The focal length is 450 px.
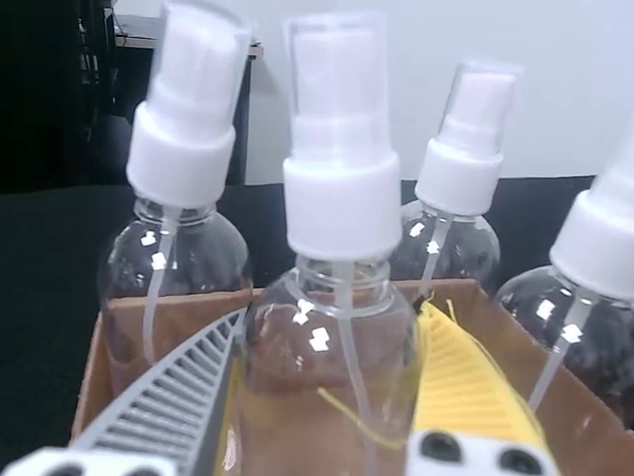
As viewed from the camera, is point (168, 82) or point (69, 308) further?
point (69, 308)

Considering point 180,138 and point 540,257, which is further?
point 540,257

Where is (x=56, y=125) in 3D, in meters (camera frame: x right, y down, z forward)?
(-0.338, -0.146, 0.583)

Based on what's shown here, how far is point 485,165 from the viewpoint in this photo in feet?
0.40

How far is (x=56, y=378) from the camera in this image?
7.83 inches

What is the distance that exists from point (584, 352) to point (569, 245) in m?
0.02

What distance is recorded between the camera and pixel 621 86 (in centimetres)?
68.8

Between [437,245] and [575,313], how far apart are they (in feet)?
0.13

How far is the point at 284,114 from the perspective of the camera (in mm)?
1826

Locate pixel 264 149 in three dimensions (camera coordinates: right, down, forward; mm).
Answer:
(-222, -375, 1925)

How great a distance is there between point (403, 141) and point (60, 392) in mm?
1152

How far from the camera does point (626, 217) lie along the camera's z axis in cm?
9.2

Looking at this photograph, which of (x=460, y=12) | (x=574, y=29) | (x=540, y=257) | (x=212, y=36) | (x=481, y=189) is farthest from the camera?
(x=460, y=12)

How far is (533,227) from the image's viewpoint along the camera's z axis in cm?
41.7

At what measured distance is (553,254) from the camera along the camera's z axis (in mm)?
107

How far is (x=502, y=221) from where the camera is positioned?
420mm

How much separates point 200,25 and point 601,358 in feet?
0.35

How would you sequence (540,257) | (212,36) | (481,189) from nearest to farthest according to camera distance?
(212,36) < (481,189) < (540,257)

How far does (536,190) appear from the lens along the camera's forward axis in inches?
19.68

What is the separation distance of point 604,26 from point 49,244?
2.657 ft

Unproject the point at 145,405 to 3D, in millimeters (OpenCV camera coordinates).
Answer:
(-32, 31, 86)

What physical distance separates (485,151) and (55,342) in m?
0.21

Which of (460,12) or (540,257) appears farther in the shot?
(460,12)
